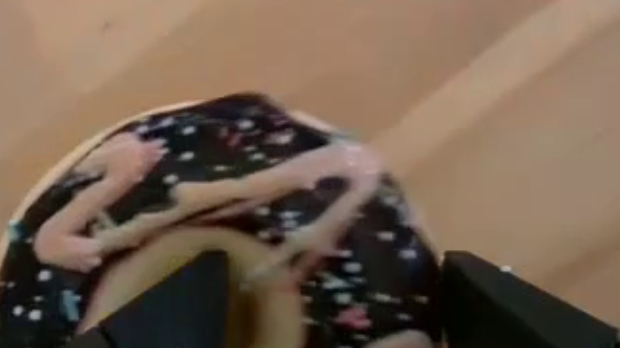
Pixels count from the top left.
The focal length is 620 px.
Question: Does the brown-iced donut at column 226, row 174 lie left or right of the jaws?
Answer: Left, no doubt.

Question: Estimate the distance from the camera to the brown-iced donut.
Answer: Estimated at 10.5 cm.

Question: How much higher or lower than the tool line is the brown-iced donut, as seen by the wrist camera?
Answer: You need 1.9 cm up.

